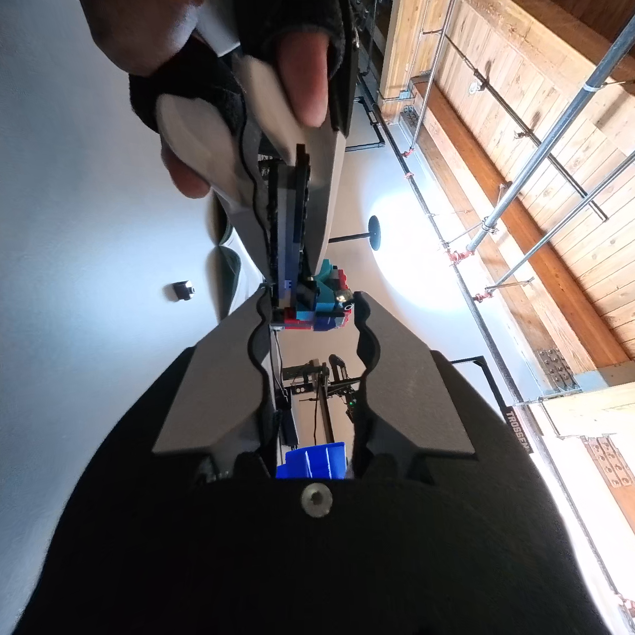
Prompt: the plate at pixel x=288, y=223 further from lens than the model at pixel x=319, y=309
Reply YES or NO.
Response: NO

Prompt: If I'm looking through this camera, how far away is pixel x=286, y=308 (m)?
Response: Depth: 0.149 m.

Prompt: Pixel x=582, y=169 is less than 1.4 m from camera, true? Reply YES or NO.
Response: NO

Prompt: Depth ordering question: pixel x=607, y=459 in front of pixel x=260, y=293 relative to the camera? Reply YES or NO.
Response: NO

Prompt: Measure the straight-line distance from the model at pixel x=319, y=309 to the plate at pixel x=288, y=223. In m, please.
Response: About 0.050 m.

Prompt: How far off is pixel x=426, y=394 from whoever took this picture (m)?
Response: 0.077 m or so.

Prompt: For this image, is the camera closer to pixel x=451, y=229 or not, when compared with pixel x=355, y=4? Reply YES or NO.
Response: YES

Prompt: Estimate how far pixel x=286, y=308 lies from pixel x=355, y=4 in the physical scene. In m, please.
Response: It's about 7.371 m.

